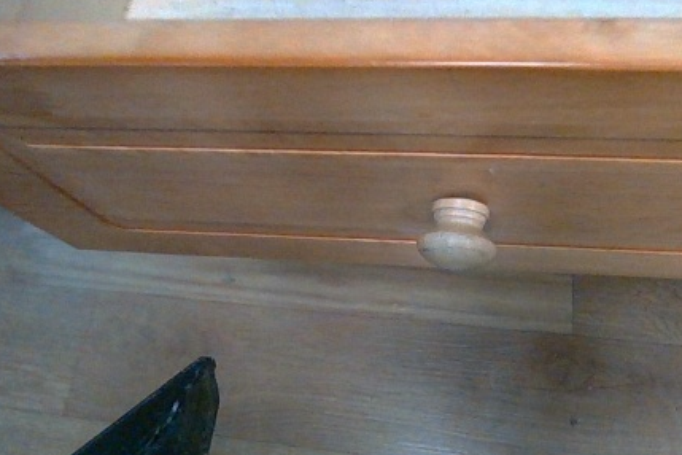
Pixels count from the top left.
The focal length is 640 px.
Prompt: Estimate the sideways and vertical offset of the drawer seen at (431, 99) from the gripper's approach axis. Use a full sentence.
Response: The in-plane displacement from the gripper axis to the drawer seen at (431, 99) amounts to 4 mm left and 21 mm up.

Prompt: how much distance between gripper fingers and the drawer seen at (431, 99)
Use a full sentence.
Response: The gap from the gripper tips to the drawer seen at (431, 99) is around 74 mm.

